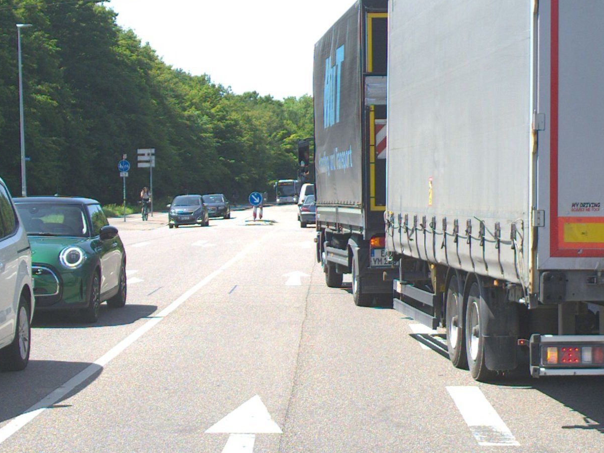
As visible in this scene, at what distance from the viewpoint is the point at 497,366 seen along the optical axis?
1324 cm

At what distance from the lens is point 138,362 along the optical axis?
15085 millimetres

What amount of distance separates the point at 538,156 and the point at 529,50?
82 cm

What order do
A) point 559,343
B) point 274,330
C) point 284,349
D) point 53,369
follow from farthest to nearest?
point 274,330 > point 284,349 > point 53,369 > point 559,343

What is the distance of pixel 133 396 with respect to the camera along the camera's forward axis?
12614mm

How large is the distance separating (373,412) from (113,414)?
1792mm

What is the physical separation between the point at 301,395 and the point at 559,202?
10.9 ft

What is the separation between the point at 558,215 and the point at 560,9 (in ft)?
4.01

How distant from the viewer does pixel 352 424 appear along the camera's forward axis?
1119cm

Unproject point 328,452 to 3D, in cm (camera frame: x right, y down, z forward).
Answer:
(16, 132, 1008)

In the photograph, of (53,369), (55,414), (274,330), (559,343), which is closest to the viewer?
(55,414)

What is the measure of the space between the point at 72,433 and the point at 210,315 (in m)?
9.42

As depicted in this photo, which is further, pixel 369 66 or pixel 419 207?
pixel 369 66

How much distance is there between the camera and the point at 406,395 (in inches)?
505

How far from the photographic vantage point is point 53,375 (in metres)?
14.1

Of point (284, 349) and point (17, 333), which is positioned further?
point (284, 349)

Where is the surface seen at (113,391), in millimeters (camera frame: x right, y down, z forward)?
(-1456, 1265, 13219)

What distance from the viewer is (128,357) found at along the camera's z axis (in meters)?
15.6

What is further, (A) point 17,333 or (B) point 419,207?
(B) point 419,207

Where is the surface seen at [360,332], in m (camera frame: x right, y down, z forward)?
(0.62, 1.11, 18.07)

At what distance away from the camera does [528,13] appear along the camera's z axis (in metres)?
11.0

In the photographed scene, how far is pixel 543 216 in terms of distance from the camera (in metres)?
10.7

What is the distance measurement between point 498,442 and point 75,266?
9256 millimetres
